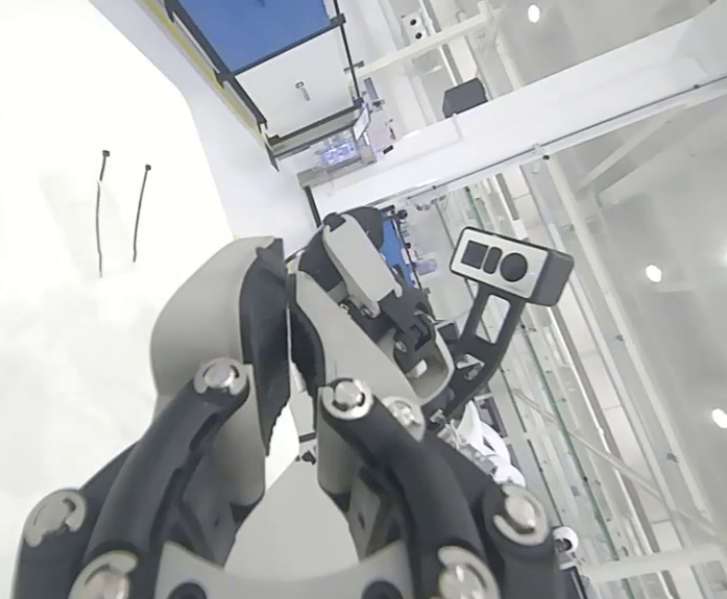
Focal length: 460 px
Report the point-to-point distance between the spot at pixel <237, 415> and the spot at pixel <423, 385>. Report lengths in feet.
0.6 ft.
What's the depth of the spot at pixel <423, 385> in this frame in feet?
0.9 ft.
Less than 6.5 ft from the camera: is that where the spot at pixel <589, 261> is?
No.
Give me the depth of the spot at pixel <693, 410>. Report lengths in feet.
15.1 ft.
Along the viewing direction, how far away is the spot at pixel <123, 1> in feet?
5.0 ft.
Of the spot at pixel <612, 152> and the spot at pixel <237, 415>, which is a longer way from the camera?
The spot at pixel <612, 152>.
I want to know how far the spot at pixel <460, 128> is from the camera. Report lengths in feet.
10.4 ft.
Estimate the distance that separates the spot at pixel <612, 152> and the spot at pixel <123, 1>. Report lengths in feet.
12.9 ft.
